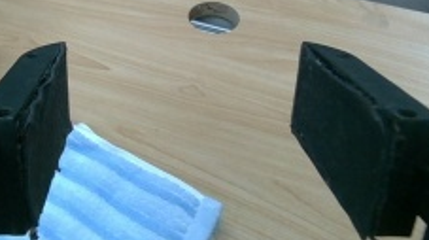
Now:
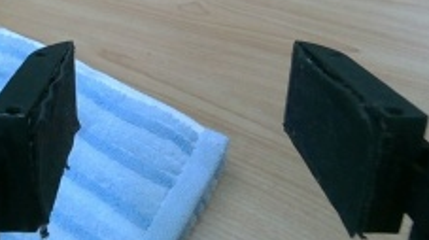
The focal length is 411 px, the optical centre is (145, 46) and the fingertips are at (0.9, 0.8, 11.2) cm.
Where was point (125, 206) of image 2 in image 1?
out of view
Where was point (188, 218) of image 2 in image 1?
out of view
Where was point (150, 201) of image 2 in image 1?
out of view
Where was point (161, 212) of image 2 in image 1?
out of view
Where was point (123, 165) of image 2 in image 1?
[142, 225]
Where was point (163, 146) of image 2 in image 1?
[173, 210]
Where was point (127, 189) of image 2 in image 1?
out of view
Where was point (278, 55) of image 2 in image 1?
[261, 132]
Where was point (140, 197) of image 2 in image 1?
out of view
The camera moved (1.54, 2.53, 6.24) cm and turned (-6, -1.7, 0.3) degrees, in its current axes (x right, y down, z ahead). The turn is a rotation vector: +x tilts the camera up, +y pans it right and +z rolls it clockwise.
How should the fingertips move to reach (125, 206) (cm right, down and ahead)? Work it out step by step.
In image 1: out of view, so can't triangulate
Depth: about 17.0 cm
Right of the camera = (x - centre x) * depth / focal length = (125 - 145) * 17.0 / 411 = -0.8 cm
Down from the camera = (y - centre y) * depth / focal length = (206 - 46) * 17.0 / 411 = 6.6 cm
From the fingertips = (right, down, depth) - fingertips = (-0.8, 6.6, 17.0) - (0.9, 0.8, 11.2) = (-1.7, 5.8, 5.8) cm
Would the fingertips close on that exact spot? no
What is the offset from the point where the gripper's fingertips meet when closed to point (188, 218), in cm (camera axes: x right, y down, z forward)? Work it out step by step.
In image 1: out of view, so can't triangulate
Depth: about 16.1 cm
Right of the camera = (x - centre x) * depth / focal length = (188 - 145) * 16.1 / 411 = 1.7 cm
Down from the camera = (y - centre y) * depth / focal length = (218 - 46) * 16.1 / 411 = 6.7 cm
From the fingertips = (right, down, depth) - fingertips = (1.7, 6.7, 16.1) - (0.9, 0.8, 11.2) = (0.8, 5.9, 4.9) cm
Would the fingertips close on that exact spot? no
